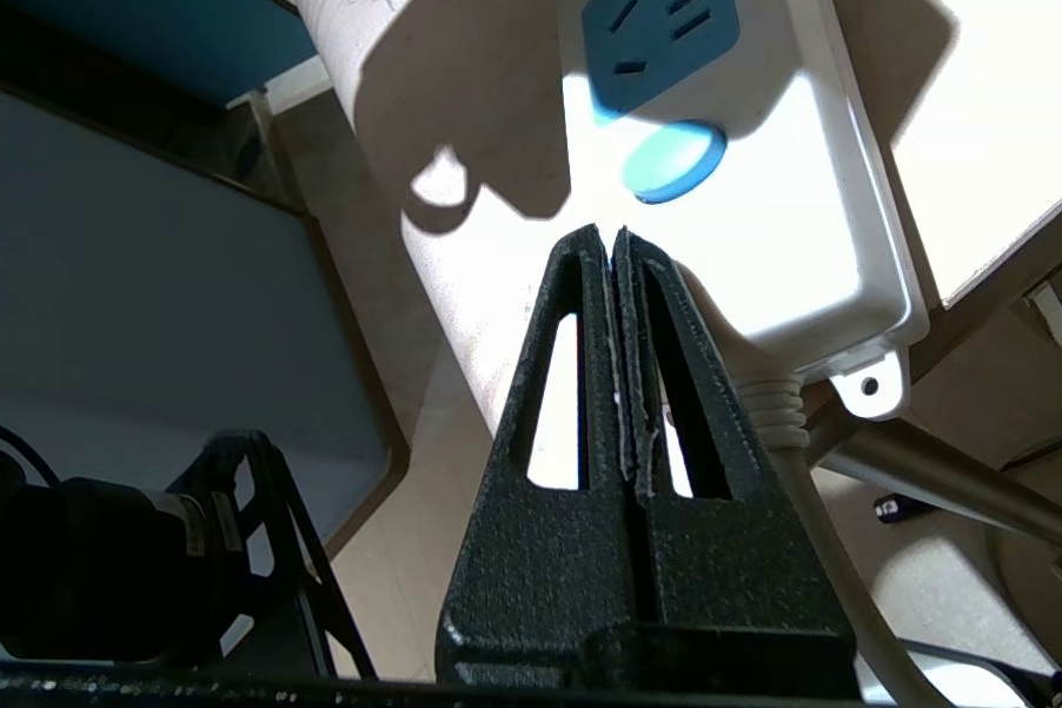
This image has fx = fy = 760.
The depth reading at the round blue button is 133 mm.
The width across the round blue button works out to 17 mm.
